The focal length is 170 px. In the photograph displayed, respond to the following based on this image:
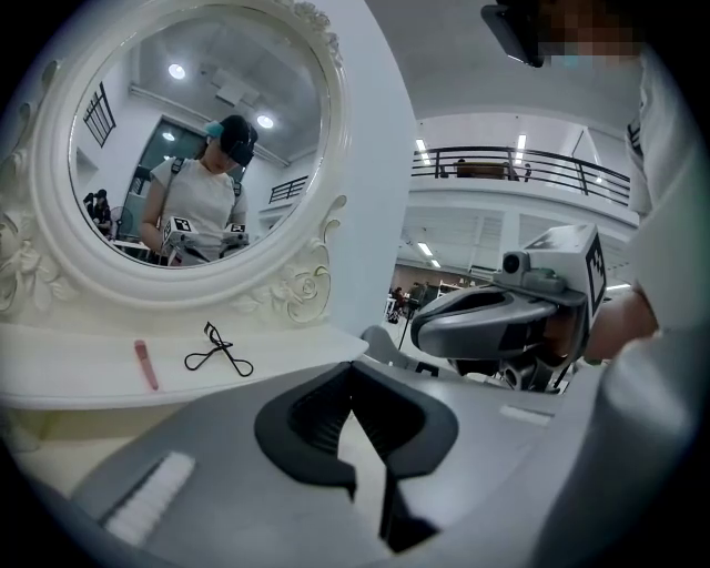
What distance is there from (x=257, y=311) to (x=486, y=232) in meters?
3.921

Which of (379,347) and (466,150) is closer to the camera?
(379,347)

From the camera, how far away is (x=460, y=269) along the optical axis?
4338mm

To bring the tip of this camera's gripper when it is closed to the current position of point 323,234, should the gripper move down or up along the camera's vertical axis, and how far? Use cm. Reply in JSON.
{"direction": "up", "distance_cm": 15.6}

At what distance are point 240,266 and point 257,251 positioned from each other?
0.039m

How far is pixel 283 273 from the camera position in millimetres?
298

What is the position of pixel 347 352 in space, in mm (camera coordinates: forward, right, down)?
(310, -6, 138)

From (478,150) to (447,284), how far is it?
3.449m

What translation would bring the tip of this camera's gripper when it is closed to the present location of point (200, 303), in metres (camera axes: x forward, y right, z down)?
(0.075, -0.216, -0.023)

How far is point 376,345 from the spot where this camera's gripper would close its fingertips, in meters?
0.664

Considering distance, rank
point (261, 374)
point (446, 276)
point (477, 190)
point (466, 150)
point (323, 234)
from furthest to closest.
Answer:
1. point (446, 276)
2. point (466, 150)
3. point (477, 190)
4. point (323, 234)
5. point (261, 374)

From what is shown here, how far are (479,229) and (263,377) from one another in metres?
3.706

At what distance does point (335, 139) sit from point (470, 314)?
42.5 cm

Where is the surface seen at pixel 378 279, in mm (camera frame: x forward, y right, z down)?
(706, 120, -10)

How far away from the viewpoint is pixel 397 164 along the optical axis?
25.57 inches

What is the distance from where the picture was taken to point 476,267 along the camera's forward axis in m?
4.002

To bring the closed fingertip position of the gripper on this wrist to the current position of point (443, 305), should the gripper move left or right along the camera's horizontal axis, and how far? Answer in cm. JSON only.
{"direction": "right", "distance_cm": 6.4}

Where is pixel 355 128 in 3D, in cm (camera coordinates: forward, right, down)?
(37.8, 1.4, -43.8)

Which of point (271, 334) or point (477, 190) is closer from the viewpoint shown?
point (271, 334)

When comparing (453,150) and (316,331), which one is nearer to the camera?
(316,331)

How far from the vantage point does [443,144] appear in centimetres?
280.8

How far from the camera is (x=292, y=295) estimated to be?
317 mm

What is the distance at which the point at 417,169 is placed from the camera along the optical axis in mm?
2712

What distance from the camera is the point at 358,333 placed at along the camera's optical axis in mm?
654

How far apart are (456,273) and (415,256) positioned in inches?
54.77

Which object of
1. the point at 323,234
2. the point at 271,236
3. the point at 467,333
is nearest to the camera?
the point at 467,333

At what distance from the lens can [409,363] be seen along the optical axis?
0.837 metres
